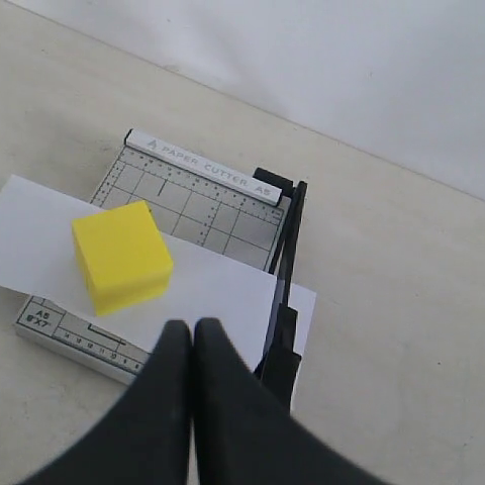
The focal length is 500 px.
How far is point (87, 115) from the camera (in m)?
0.564
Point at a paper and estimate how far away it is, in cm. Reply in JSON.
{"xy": [18, 248], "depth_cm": 42.9}
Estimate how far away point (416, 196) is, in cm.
58.0
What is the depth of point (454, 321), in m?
0.503
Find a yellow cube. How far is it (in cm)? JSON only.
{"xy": [124, 260], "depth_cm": 37.3}
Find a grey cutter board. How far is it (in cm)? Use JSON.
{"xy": [198, 209], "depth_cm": 47.9}
